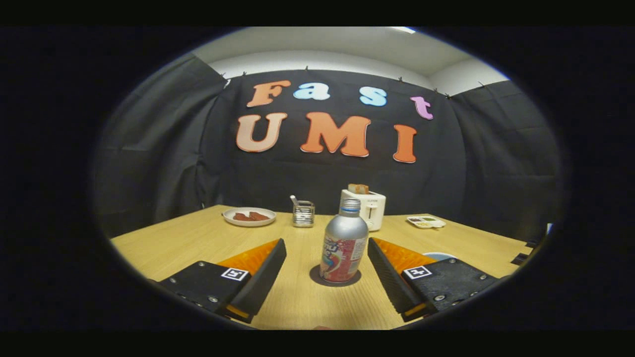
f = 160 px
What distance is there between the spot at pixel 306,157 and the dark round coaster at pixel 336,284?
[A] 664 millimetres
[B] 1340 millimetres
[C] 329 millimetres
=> A
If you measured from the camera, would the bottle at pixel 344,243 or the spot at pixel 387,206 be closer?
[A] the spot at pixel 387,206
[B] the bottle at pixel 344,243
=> B
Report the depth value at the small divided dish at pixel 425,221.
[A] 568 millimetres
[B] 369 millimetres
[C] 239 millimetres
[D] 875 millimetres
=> A
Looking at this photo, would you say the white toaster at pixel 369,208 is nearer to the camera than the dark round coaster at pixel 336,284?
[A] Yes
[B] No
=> B
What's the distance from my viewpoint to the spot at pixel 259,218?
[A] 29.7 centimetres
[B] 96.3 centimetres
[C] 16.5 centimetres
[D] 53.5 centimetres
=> D
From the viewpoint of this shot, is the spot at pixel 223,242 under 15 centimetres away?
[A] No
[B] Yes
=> A
